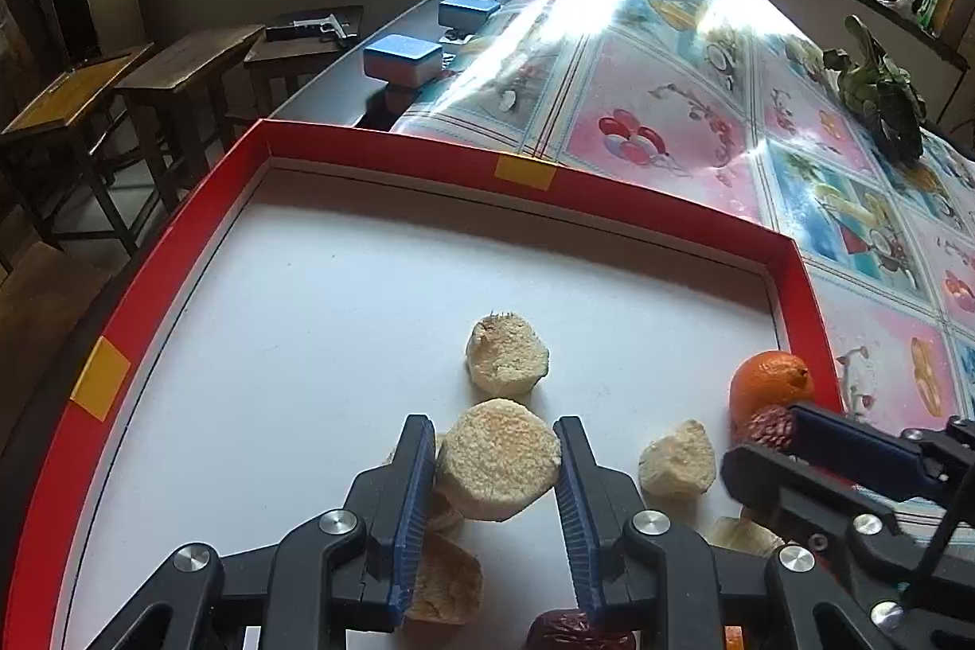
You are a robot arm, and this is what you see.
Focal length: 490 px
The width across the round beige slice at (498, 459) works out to 28 mm.
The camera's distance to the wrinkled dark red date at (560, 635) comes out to 111 mm.
